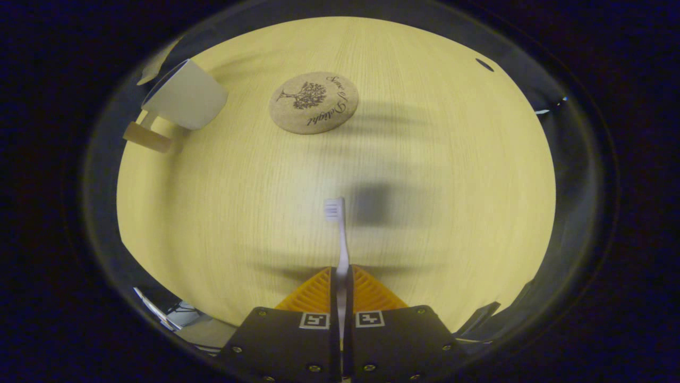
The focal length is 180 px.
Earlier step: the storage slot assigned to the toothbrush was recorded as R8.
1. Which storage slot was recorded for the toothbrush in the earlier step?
R8
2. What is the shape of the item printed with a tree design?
Round
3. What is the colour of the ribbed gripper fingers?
Orange
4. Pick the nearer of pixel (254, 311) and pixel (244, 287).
Pixel (254, 311).
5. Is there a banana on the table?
No
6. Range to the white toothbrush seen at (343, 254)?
156 millimeters.
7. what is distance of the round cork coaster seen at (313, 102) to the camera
164 millimeters.
